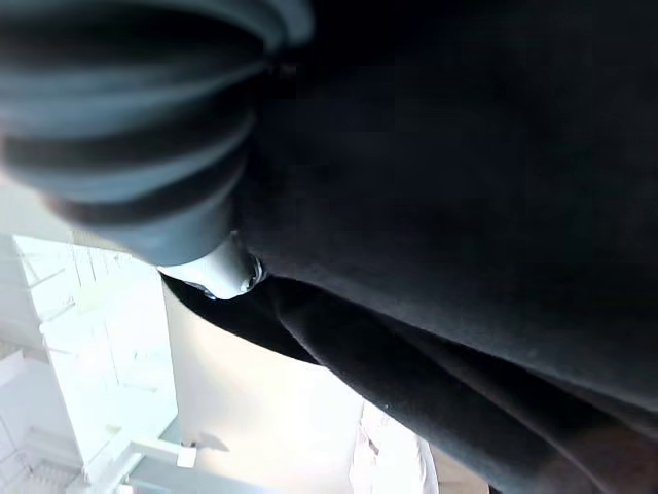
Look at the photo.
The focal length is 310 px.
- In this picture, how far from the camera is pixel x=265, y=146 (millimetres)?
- 77 mm
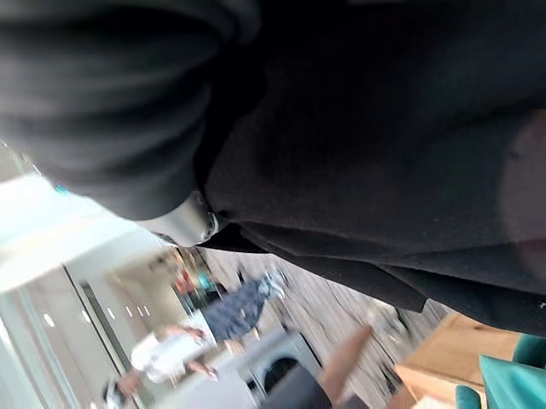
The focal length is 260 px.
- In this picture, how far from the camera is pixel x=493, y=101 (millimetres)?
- 64 mm
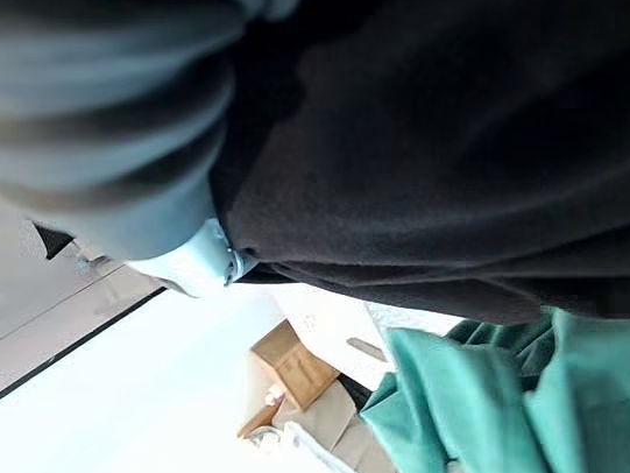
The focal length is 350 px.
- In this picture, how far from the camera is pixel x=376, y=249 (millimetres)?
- 82 mm
